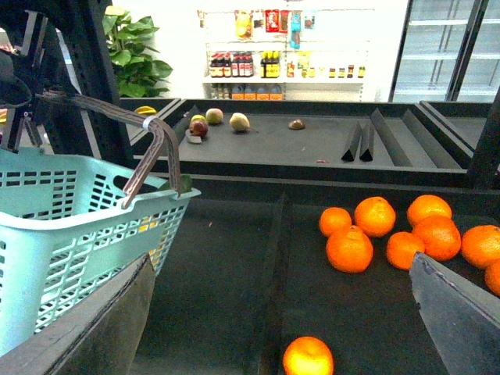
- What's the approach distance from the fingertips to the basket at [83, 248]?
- 17.0cm
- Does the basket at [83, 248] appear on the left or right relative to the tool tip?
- left
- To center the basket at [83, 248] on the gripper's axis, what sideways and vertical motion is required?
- 18.0cm left / 14.0cm down
